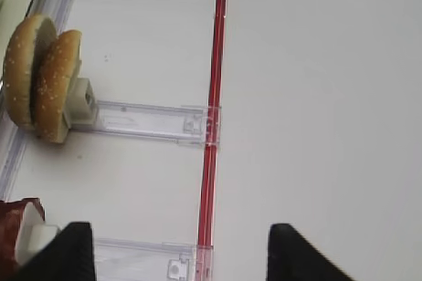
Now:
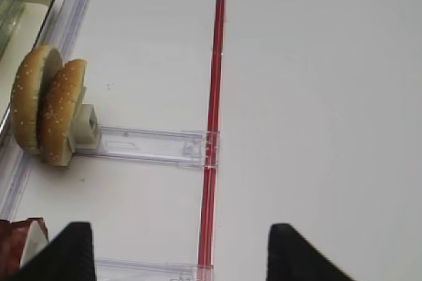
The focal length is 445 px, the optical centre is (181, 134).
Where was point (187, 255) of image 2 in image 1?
[186, 234]
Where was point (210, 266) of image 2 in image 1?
[210, 247]
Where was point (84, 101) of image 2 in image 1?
[80, 75]
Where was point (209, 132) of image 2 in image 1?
[210, 107]
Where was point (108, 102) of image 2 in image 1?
[105, 74]
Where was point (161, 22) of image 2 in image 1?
out of view
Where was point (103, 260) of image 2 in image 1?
[102, 240]
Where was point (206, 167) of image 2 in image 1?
[207, 144]
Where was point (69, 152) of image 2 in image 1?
[65, 128]
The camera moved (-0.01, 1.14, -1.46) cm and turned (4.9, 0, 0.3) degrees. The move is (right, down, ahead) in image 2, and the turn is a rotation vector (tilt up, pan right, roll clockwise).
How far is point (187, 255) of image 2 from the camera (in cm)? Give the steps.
Same point in image 1: (186, 234)
Lens distortion: small
Without the rotation = (186, 234) rotated by (-4.9, 0, -0.3) degrees = (187, 275)
Shift in y = 275 − 255 = 20 px
Pixels from centre = 275 − 134 = 141 px
Depth = (focal length × move down − pixels from centre × move ahead) / shift = (445 × 1.14 − 141 × (-1.46)) / 20 = (507.3 − (-205.86)) / 20 = 713.16 / 20 = 35.7 cm
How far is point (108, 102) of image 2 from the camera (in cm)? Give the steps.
Same point in image 1: (105, 74)
Lens distortion: small
Without the rotation = (105, 74) rotated by (-4.9, 0, -0.3) degrees = (105, 113)
Shift in y = 113 − 102 = 11 px
Pixels from centre = 113 − 134 = -21 px
Depth = (focal length × move down − pixels from centre × move ahead) / shift = (445 × 1.14 − (-21) × (-1.46)) / 11 = (507.3 − 30.66) / 11 = 476.64 / 11 = 43.3 cm
